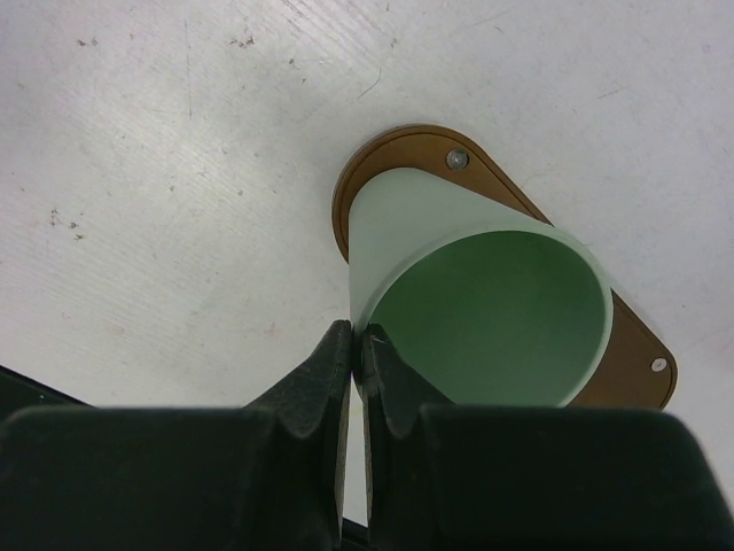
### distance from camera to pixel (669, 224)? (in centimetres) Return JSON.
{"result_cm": 31.1}

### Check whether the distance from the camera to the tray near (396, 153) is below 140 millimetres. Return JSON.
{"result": false}

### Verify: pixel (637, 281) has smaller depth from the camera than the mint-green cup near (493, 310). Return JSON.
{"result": false}

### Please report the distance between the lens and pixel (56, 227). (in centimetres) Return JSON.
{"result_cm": 26.8}

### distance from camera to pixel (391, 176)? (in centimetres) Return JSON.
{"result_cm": 23.8}

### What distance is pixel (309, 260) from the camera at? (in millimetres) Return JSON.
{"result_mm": 294}

